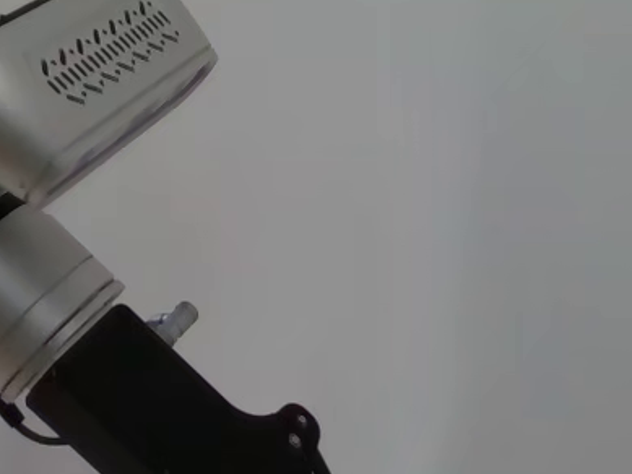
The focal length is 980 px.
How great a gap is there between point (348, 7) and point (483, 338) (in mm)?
240

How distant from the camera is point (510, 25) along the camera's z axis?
564 mm

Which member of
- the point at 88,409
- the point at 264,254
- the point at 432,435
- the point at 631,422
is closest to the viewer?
the point at 88,409

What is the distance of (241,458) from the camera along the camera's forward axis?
0.391 meters

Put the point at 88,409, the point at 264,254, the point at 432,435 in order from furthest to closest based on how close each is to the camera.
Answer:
the point at 264,254 > the point at 432,435 > the point at 88,409

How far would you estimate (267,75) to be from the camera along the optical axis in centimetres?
71.7

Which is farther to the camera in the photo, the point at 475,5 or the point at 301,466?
the point at 475,5

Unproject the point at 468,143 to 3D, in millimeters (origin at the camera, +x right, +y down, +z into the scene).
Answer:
(89, -54, 580)

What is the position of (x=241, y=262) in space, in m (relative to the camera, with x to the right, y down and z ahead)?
(-0.056, 0.019, 0.739)

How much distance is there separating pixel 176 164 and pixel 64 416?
0.445 meters

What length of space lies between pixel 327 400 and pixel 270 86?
22.8 cm

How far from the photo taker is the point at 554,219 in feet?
1.755

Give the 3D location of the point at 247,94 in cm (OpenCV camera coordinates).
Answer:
(-5.1, -10.5, 73.4)

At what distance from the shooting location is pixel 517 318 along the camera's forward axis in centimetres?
55.1

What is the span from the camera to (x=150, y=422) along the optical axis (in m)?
0.381

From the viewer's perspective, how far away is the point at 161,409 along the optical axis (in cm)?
38.5

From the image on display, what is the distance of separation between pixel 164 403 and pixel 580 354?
0.790ft

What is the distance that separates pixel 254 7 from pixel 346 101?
0.125 metres

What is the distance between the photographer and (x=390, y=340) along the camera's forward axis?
0.623 metres

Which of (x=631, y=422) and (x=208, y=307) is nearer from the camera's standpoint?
(x=631, y=422)

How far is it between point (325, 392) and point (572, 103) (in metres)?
0.258

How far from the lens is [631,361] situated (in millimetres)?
499

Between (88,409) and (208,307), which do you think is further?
(208,307)
